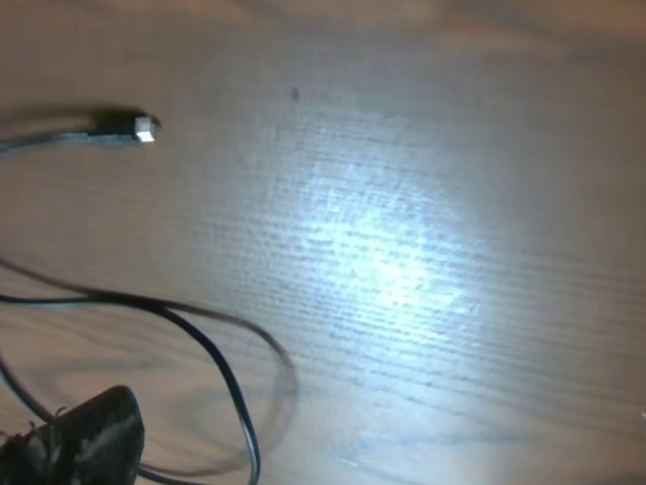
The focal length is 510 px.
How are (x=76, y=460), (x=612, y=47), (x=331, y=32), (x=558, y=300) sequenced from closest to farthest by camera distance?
(x=76, y=460)
(x=612, y=47)
(x=331, y=32)
(x=558, y=300)

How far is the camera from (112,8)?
0.656 ft

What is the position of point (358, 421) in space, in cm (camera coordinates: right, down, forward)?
(1.9, 9.5, 27.0)

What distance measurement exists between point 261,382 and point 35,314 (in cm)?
13.3

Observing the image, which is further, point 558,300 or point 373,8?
point 558,300

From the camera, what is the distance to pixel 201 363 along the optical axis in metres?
0.282

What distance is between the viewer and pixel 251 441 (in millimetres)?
302

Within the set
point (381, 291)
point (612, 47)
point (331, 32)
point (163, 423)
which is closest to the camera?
point (612, 47)

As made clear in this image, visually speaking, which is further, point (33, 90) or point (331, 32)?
point (33, 90)

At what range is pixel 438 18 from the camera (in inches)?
6.54

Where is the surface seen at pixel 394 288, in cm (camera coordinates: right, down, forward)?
(3.2, 2.0, 22.2)

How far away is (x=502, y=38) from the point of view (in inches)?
6.40

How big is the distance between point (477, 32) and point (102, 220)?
0.187m

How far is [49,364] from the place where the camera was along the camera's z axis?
320 mm

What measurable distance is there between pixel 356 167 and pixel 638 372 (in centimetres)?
15.1

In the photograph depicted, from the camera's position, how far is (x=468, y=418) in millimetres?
247

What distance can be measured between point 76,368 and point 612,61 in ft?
1.033

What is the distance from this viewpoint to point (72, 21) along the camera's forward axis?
20.7cm

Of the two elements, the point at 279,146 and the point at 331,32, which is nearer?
the point at 331,32

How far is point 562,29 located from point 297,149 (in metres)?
0.105

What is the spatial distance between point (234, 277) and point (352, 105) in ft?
0.334

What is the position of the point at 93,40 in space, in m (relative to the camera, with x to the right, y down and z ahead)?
(-0.088, -0.079, 0.209)

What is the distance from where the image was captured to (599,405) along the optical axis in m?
0.220
